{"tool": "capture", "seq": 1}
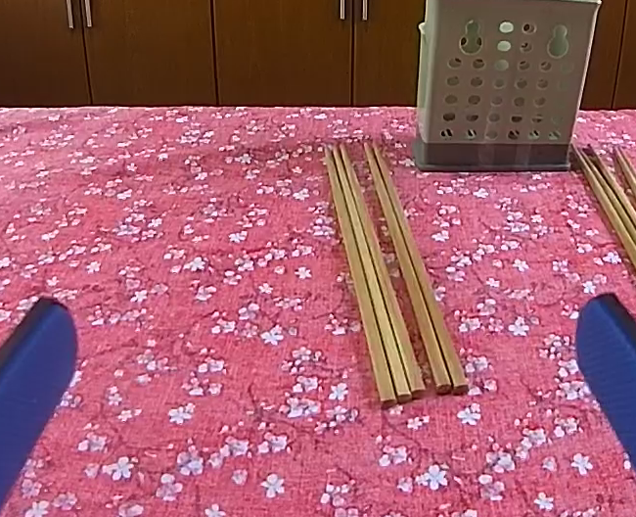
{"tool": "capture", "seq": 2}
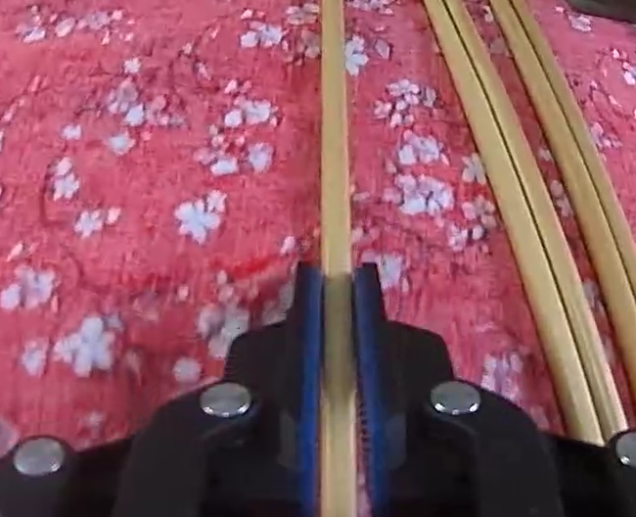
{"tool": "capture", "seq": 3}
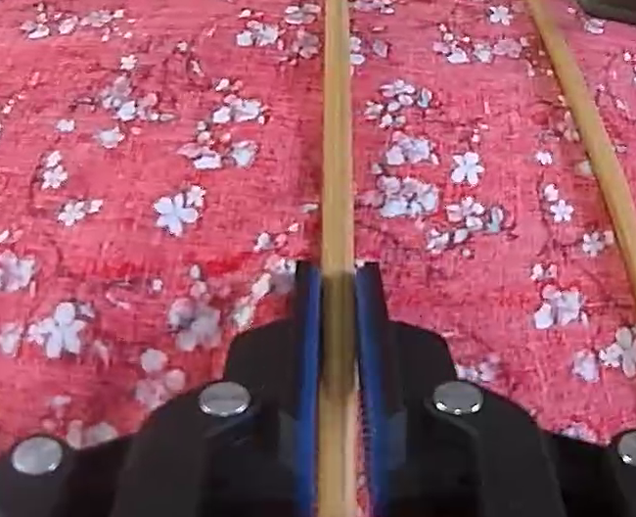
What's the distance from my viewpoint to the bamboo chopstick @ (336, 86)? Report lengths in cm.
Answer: 15.8
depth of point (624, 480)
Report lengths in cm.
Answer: 6.4
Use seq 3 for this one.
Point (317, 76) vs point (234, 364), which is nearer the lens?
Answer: point (234, 364)
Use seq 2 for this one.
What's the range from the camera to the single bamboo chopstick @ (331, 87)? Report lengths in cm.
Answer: 14.9
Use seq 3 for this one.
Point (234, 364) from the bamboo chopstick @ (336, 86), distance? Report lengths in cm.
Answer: 9.3
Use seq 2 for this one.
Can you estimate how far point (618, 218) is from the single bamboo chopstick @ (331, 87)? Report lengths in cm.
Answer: 8.5
